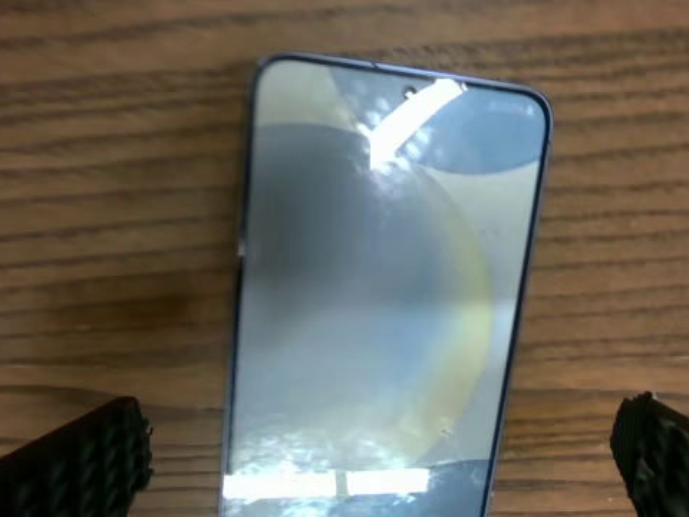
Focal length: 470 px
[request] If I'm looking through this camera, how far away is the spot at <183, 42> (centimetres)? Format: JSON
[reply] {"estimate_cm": 11.4}
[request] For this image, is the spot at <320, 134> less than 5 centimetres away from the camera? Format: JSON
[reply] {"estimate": false}
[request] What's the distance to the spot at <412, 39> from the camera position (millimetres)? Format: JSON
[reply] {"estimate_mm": 118}
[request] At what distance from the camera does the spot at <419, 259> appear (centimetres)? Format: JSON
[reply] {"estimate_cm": 11.8}
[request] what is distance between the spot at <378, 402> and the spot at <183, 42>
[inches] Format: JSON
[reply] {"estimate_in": 4.1}
